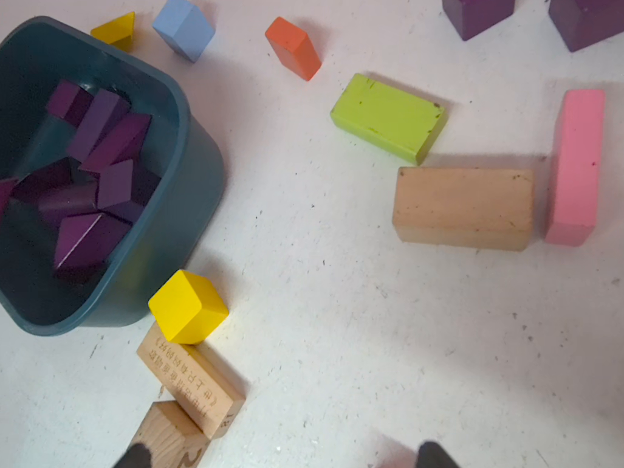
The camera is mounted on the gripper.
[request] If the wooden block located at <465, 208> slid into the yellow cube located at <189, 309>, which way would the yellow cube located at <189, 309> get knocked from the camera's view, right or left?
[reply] Left.
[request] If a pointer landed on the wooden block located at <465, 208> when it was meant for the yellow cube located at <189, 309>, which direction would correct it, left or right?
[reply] Left.
